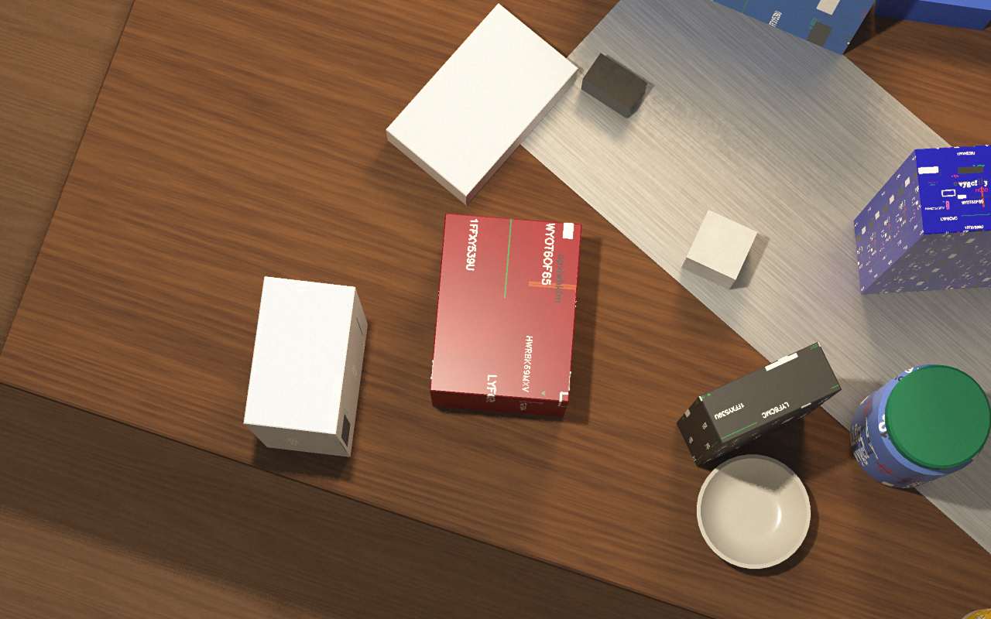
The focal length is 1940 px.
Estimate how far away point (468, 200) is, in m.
1.506
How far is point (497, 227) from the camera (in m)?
1.424
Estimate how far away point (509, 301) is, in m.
1.414
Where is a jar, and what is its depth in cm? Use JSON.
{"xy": [920, 426], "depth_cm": 135.5}
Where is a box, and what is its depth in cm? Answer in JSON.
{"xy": [306, 367], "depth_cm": 133.6}
